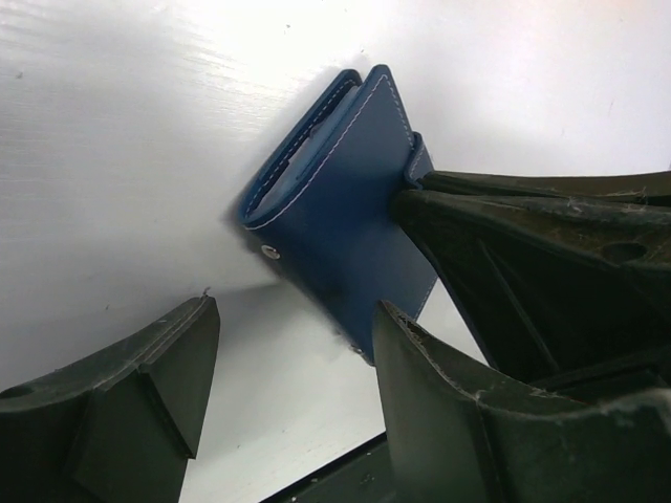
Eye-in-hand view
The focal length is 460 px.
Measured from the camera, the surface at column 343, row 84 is 16.5 cm away.
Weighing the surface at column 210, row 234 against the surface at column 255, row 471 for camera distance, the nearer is the surface at column 210, row 234.
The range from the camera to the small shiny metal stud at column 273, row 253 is 15.2 cm.
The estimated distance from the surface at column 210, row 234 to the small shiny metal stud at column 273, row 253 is 2.2 cm.
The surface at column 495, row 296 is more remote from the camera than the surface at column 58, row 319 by 4.2 cm.
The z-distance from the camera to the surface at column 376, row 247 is 17.9 cm.
